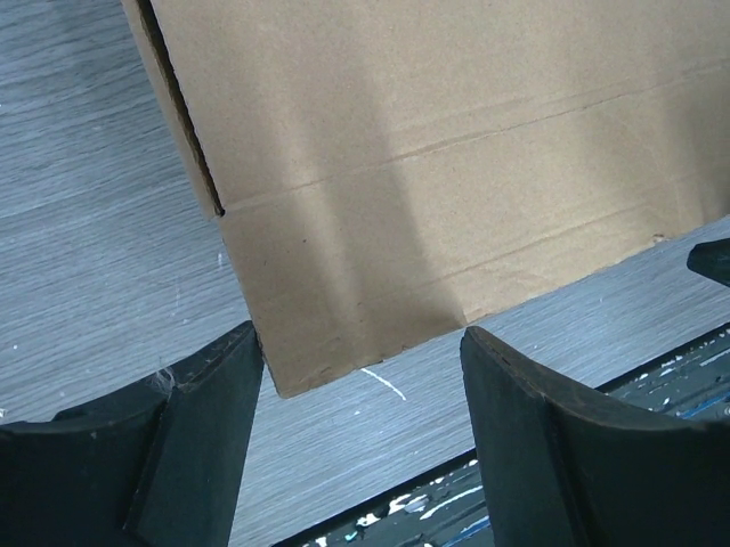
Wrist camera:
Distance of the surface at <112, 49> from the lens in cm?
17.7 centimeters
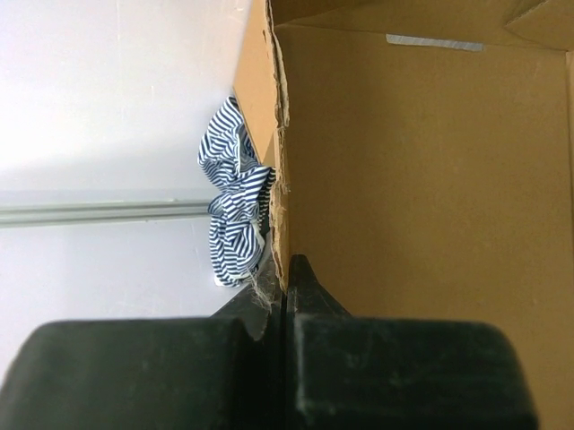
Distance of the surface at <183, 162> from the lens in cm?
69.1 centimeters
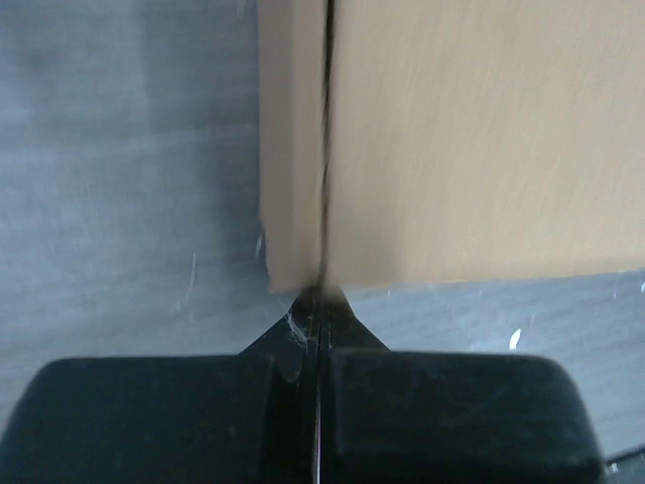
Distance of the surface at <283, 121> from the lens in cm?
12.2 centimeters
